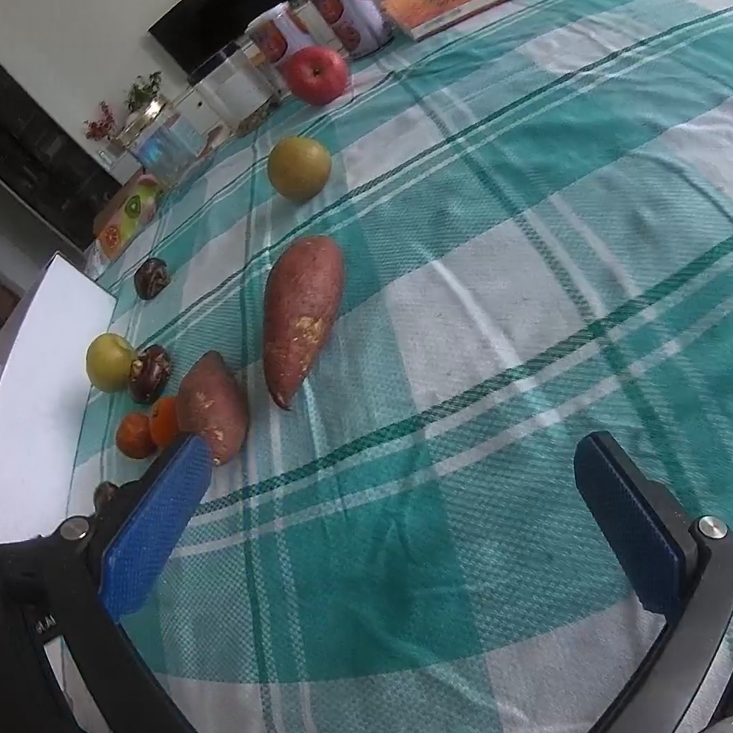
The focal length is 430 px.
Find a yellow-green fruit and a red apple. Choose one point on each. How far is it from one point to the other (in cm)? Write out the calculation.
Yellow-green fruit: pixel (296, 165), depth ≈ 30.0 cm
Red apple: pixel (315, 73), depth ≈ 41.1 cm
Offset across the image ≈ 15.0 cm
Depth offset = 41.1 - 30.0 = 11.1 cm
Straight-line distance = √(offset across the image² + depth offset²) = √(15.0² + 11.1²) = 18.7 cm
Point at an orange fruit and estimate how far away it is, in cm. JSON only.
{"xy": [133, 433], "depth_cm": 24.0}
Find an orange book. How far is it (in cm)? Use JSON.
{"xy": [440, 4], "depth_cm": 41.3}
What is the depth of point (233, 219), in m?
0.384
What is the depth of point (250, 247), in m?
0.332
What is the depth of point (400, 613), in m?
0.129
